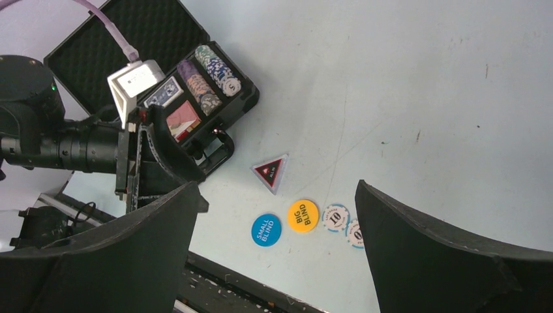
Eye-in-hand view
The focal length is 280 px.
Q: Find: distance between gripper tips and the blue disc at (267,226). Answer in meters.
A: 0.308
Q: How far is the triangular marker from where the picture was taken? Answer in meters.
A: 0.488
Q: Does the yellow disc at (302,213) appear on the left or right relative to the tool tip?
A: right
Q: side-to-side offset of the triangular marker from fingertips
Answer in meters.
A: 0.017 left
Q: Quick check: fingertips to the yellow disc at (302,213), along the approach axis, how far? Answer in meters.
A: 0.121
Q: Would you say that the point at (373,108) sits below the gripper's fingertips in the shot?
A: no
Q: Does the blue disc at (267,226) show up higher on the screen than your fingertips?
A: no
